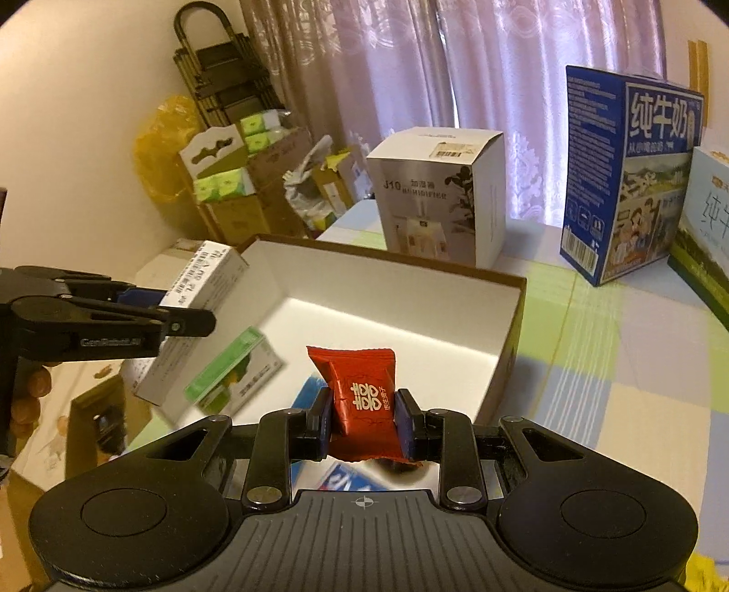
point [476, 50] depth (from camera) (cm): 95
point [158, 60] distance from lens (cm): 106
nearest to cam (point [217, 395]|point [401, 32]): point [217, 395]
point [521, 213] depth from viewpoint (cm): 133
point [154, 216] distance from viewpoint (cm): 139
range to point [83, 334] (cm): 12
